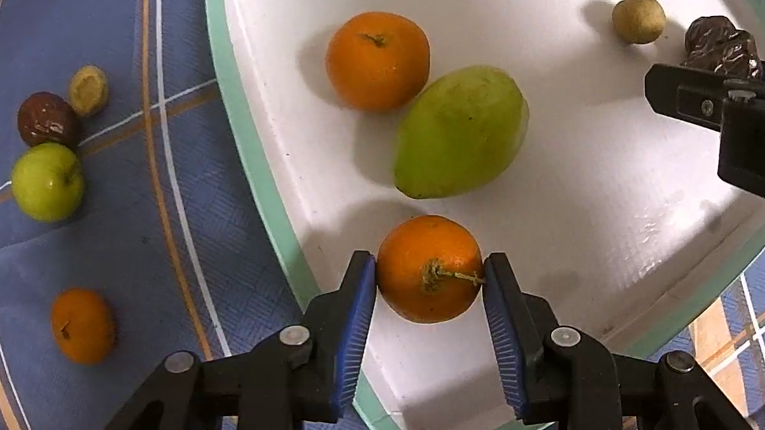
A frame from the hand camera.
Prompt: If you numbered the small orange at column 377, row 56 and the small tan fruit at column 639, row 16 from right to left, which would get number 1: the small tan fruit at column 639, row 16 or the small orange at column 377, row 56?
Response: The small tan fruit.

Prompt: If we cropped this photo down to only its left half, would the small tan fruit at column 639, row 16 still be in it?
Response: No.

